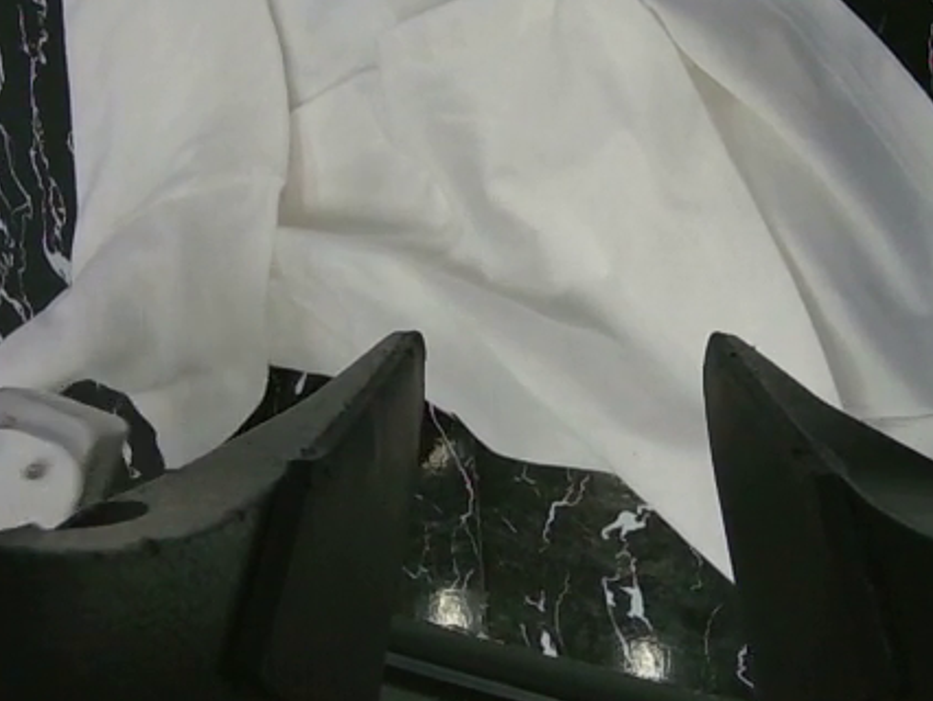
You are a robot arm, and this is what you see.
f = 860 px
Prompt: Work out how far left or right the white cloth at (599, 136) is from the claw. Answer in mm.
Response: right: 12

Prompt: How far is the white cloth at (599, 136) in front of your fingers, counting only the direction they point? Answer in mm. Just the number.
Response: 143

